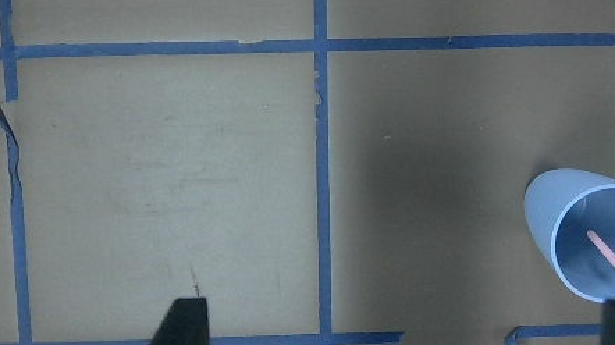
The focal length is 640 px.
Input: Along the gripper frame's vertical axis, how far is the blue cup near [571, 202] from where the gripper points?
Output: down: 1.9 inches
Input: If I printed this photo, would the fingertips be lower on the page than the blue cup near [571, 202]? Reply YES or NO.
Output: YES
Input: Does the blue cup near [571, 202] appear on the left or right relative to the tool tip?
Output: right
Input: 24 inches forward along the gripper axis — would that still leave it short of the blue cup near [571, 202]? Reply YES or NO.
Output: NO
